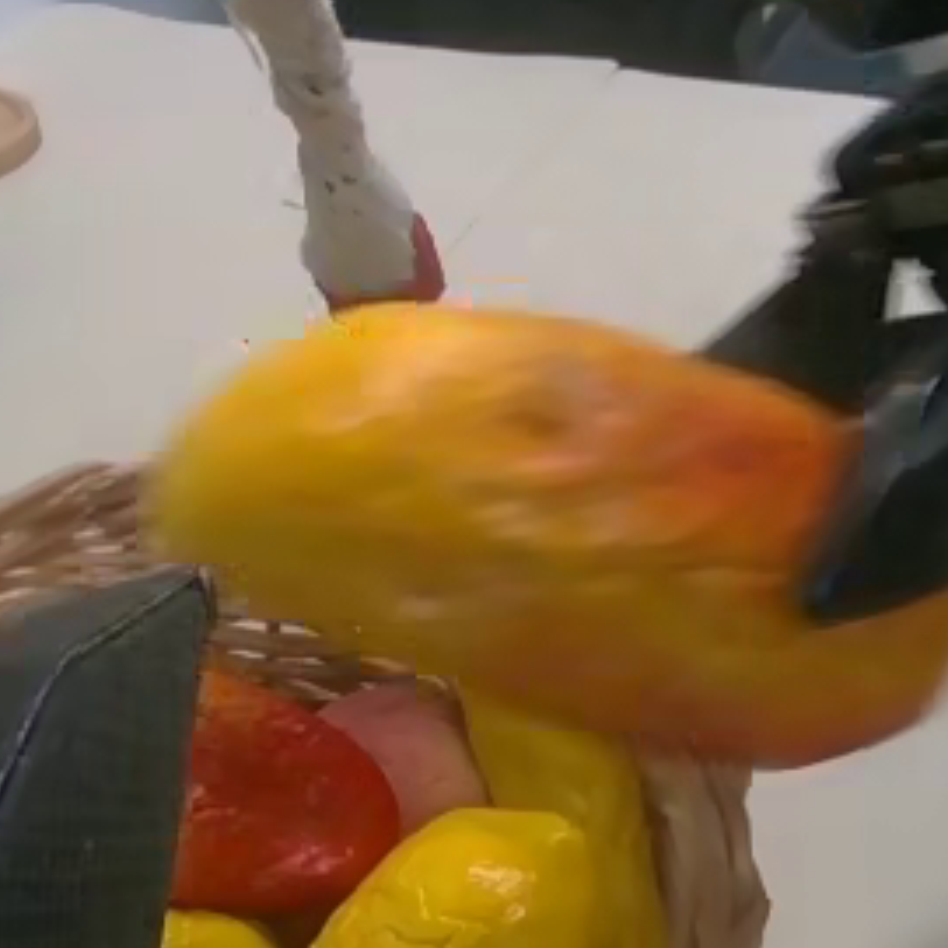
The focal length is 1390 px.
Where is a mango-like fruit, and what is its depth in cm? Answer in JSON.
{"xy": [564, 515], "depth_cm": 15.3}
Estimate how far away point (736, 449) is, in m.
0.162
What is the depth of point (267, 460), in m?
0.155
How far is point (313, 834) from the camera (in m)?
0.285
